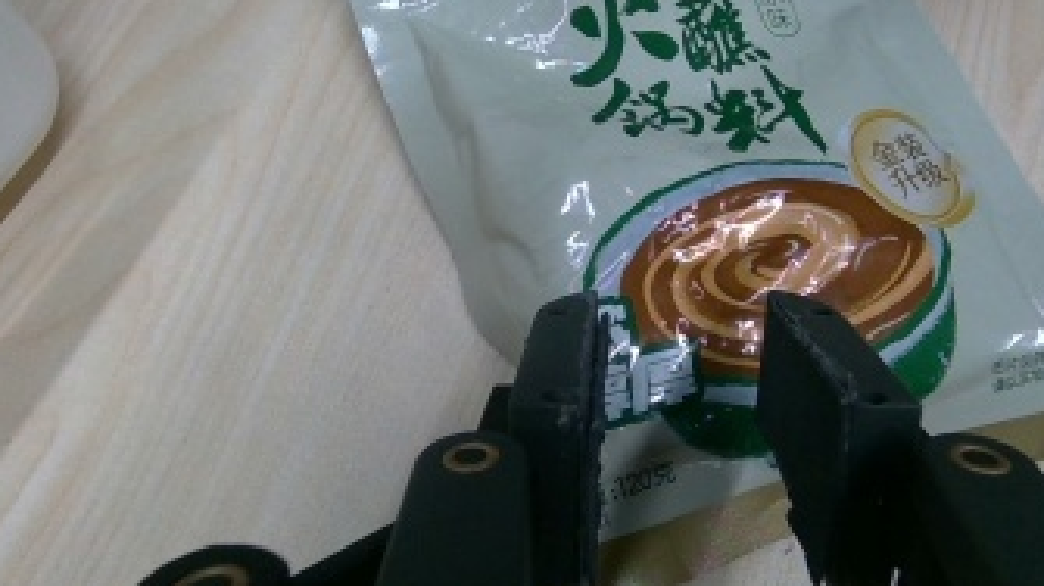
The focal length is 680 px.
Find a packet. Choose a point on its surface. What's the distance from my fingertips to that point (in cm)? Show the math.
Where the fingertips would meet: pixel (684, 344), depth ≈ 11.2 cm
Packet: pixel (693, 126), depth ≈ 13.3 cm
Ahead = object depth - fingertip depth = 13.3 - 11.2 = 2.1 cm
Right of the fingertips ≈ 0.4 cm
Down from the fingertips ≈ -4.2 cm
Total distance = √(ahead² + right² + down²) = √(2.1² + 0.4² + (-4.2)²) = 4.7 cm
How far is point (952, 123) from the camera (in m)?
0.145
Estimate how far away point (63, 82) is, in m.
0.147
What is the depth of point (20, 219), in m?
0.136
